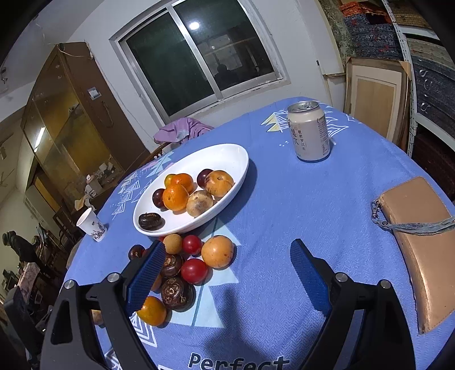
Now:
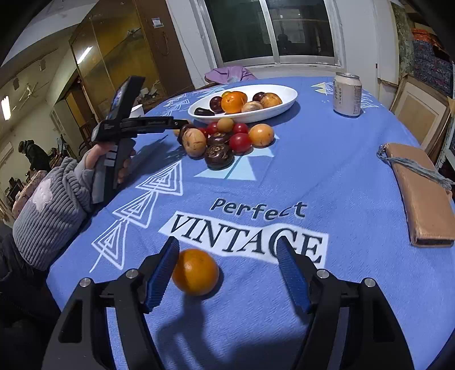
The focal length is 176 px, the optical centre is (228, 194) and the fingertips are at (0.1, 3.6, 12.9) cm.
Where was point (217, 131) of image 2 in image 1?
[166, 255]
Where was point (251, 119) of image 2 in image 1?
[200, 223]
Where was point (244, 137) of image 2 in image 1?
[197, 265]
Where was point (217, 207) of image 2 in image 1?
[194, 364]
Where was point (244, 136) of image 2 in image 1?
[197, 262]
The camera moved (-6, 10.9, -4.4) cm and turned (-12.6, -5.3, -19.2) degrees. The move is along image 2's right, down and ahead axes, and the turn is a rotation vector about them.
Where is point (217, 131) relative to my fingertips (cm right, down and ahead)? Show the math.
Match in image 1: (166, 255)
Lens distortion: too large to triangulate
Depth by eye ≈ 28.7 cm
Right of the camera ≈ -1.9 cm
Down from the camera ≈ -10.7 cm
Offset = (right, down, depth) - fingertips = (-1.9, -10.7, 28.7) - (0.1, 3.6, 12.9) = (-2.0, -14.3, 15.8) cm
Between the fingers? no
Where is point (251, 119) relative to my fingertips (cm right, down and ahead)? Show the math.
Match in image 1: (200, 223)
Lens distortion: too large to triangulate
Depth by eye ≈ 28.9 cm
Right of the camera ≈ 4.0 cm
Down from the camera ≈ -13.1 cm
Offset = (right, down, depth) - fingertips = (4.0, -13.1, 28.9) - (0.1, 3.6, 12.9) = (3.9, -16.7, 16.0) cm
Between the fingers? no
